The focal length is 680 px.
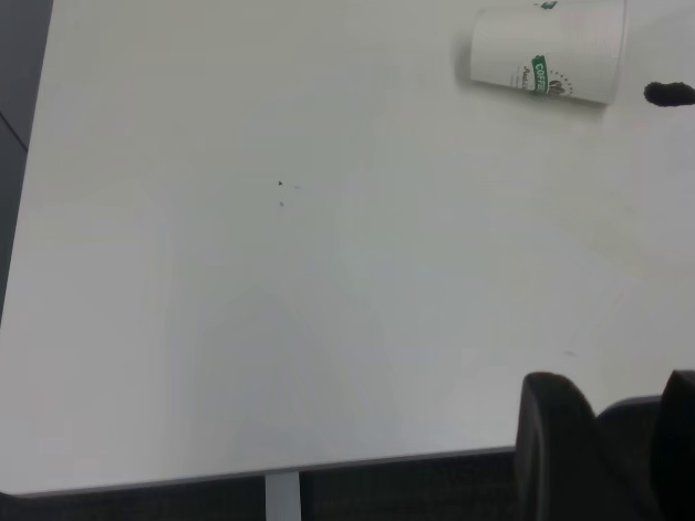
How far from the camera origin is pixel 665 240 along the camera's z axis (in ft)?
1.72

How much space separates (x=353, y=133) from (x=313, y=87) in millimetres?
63

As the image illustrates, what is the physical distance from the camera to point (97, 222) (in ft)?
1.83

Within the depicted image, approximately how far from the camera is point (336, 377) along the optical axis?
488 millimetres

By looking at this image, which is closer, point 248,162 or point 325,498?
point 248,162

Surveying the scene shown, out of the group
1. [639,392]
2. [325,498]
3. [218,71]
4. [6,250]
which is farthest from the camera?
[325,498]

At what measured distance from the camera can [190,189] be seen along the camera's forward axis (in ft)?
1.86

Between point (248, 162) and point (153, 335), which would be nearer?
point (153, 335)

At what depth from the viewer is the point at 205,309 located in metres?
0.52

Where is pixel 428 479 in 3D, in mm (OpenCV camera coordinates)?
(144, 390, 1204)

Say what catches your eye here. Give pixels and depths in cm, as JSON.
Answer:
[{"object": "table leg", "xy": [283, 498], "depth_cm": 115.8}, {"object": "cup", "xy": [548, 52], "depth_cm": 55.1}]

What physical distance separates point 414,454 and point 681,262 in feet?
0.82

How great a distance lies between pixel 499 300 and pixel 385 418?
0.409 ft

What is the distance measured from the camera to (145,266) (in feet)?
1.76

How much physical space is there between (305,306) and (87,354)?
0.16 m

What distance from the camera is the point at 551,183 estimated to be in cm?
55.4

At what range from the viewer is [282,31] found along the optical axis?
0.64 metres

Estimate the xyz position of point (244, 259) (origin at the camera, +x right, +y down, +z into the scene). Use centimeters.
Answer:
(-8.2, -0.1, 53.6)
